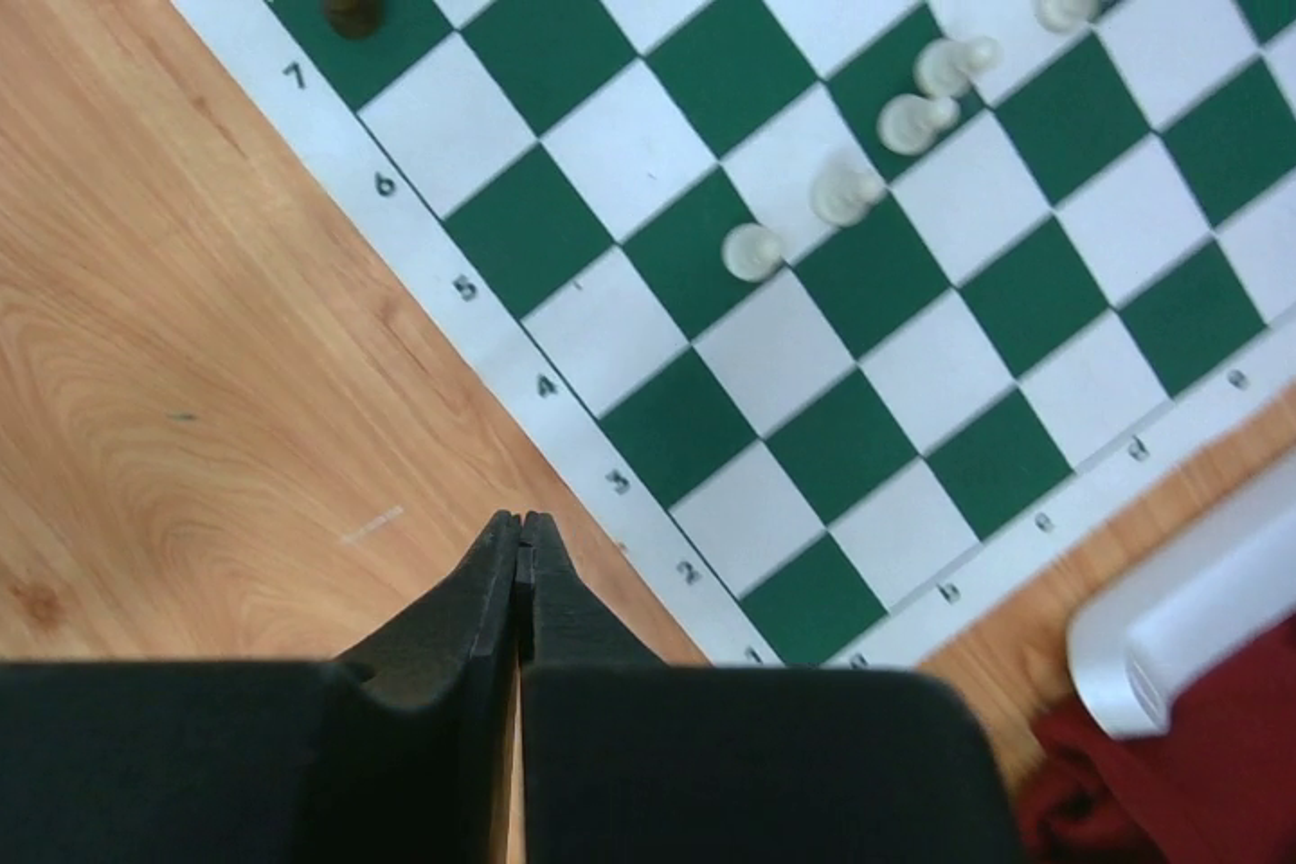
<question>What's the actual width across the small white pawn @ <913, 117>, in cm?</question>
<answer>That'd be about 1.6 centimeters.</answer>
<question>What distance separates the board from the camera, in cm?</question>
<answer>Around 24.0 centimeters.</answer>
